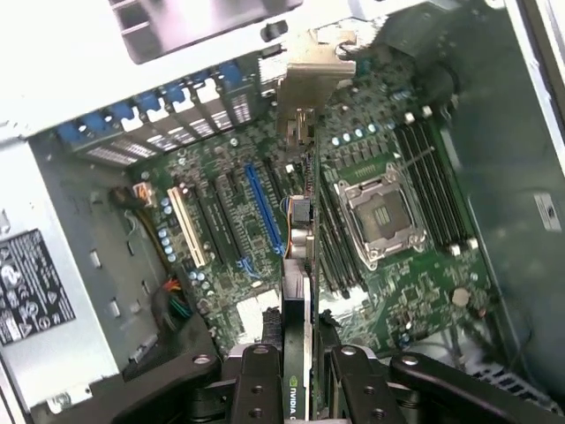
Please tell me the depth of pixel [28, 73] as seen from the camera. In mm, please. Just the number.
377
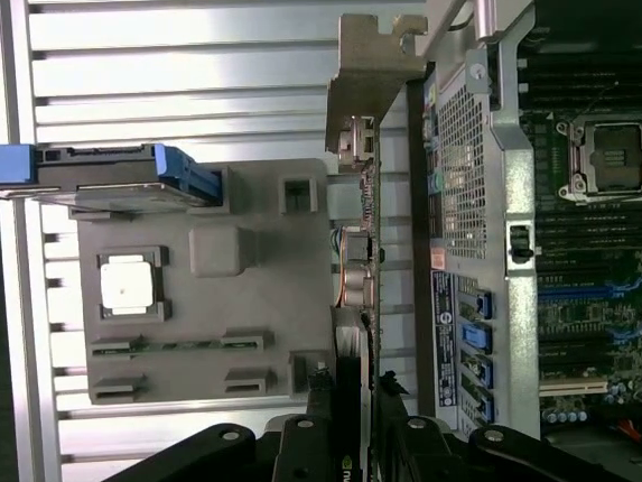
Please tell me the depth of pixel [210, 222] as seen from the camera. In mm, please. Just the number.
388
